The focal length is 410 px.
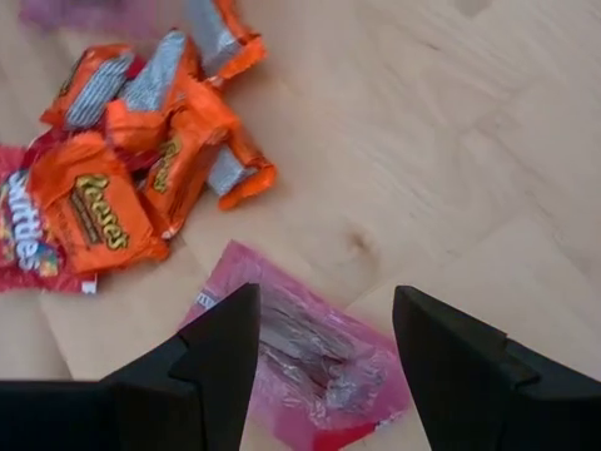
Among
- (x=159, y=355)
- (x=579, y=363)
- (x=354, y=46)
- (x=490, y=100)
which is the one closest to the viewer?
(x=159, y=355)

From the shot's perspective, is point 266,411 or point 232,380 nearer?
point 232,380

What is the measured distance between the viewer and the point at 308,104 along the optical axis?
0.22 metres

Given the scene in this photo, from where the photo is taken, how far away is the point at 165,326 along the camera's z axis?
216 millimetres

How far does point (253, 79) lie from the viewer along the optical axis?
0.757ft

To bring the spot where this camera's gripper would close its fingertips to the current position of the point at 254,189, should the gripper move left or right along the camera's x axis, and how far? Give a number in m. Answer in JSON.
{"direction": "left", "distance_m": 0.032}

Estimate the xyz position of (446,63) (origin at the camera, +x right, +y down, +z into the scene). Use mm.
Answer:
(75, -84, 209)

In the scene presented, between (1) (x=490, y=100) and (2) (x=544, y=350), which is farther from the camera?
(1) (x=490, y=100)

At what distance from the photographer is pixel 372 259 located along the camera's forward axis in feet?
0.65

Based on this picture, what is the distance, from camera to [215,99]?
7.86 inches

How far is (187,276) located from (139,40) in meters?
0.15

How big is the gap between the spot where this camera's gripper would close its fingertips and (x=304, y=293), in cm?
9.4

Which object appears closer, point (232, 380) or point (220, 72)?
point (232, 380)

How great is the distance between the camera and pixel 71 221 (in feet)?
0.70

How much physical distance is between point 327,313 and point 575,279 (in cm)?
11.2

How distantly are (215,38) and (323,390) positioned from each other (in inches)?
7.50

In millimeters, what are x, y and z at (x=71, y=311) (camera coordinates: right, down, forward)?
(-132, 50, 229)

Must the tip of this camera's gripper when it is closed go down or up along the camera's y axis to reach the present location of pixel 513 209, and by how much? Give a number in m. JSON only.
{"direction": "up", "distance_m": 0.027}

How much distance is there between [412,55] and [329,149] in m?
0.07

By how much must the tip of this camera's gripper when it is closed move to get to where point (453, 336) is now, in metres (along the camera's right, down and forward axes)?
(0.020, 0.001, -0.034)

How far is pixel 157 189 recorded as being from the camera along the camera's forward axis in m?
0.21

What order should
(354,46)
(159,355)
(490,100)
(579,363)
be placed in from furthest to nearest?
1. (354,46)
2. (490,100)
3. (579,363)
4. (159,355)

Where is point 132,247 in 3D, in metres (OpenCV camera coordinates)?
(-0.090, 0.012, 0.212)

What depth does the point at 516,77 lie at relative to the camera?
20.0 centimetres

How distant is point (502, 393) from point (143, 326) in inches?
7.81

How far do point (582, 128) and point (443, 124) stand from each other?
0.06 m

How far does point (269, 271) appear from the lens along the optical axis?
20.7cm
